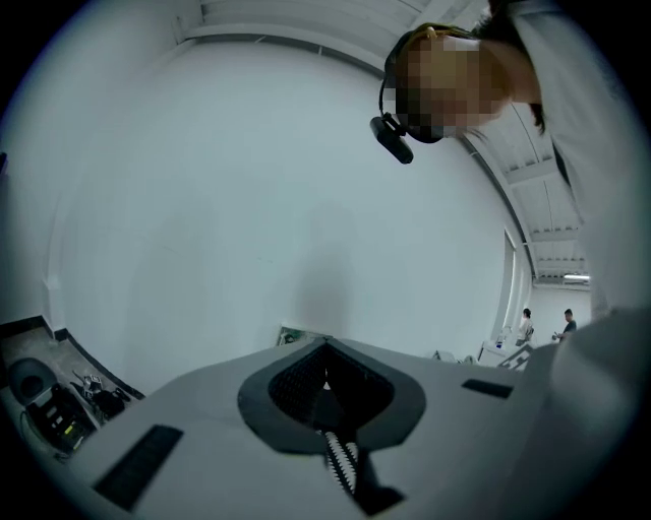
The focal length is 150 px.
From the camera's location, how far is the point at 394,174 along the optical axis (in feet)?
2.407

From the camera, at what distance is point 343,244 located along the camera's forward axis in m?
0.637

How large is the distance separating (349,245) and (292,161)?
439 millimetres

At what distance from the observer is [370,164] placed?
2.277 ft

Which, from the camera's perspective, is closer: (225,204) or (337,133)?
(225,204)

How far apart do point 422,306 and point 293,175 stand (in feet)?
3.066

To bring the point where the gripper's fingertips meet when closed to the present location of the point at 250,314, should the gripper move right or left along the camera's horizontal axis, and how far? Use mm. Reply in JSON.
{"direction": "left", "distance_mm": 292}

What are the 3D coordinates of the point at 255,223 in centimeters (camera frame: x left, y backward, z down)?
(26.6, -54.0, -14.1)

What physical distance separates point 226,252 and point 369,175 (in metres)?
0.729

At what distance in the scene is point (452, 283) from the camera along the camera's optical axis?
84.8 cm

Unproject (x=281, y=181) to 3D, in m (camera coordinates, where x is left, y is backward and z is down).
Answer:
(0.183, -0.570, -0.326)

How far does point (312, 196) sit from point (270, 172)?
0.206m

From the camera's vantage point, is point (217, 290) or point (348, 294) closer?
point (217, 290)

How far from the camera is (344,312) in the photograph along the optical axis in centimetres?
63.0

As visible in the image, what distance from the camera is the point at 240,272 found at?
1.708 feet

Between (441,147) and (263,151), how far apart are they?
4.431 feet

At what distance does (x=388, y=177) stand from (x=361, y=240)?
39.7cm

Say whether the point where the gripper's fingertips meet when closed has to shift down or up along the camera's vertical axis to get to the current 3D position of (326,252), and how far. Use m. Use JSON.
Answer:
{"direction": "up", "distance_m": 0.088}

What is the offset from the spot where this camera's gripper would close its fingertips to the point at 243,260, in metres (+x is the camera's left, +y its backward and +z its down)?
(0.312, -0.415, -0.055)

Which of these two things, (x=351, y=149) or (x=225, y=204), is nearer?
(x=225, y=204)

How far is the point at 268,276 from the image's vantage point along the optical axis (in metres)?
0.549

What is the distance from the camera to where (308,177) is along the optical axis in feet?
1.976

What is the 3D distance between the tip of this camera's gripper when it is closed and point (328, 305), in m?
0.517

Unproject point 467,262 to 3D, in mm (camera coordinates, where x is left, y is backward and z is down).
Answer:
(-1064, -914, 11)

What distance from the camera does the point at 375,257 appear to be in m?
0.680
